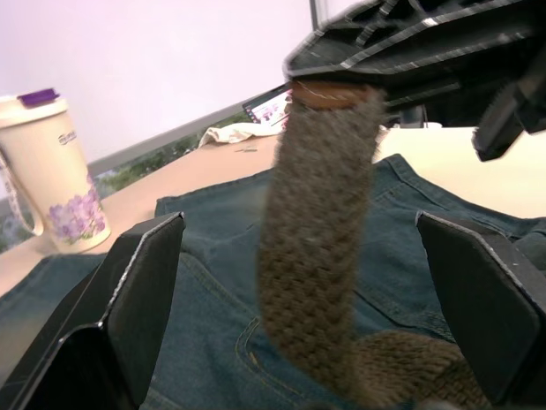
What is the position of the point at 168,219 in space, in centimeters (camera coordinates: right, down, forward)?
(-2.8, 0.4, 9.1)

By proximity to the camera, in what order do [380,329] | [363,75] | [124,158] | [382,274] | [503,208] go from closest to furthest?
1. [363,75]
2. [380,329]
3. [382,274]
4. [503,208]
5. [124,158]

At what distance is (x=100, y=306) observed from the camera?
0.06 m

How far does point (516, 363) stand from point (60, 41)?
33.07 inches

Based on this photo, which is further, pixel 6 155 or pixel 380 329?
pixel 6 155

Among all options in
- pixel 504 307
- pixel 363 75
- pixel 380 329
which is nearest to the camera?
pixel 504 307

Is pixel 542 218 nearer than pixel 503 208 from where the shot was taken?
Yes

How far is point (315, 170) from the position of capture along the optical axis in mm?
100

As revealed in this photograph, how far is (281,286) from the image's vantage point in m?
0.10

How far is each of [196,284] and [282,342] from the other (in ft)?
0.69

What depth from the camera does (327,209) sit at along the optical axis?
3.81 inches

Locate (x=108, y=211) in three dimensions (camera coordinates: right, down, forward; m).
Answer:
(-0.238, 0.009, 0.499)

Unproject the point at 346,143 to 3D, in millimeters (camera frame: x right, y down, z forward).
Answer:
(20, -17, 96)

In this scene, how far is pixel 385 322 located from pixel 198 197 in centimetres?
31.6

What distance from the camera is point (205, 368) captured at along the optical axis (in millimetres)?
224

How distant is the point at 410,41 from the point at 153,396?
232 millimetres

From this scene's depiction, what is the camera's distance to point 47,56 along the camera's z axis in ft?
2.14

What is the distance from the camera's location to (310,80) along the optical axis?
0.10m

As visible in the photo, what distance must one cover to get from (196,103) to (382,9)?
0.91 meters

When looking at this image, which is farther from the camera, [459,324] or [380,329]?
[380,329]

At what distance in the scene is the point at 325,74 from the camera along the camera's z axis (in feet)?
0.32

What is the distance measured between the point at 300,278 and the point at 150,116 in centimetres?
83.6

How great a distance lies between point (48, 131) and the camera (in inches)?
14.35
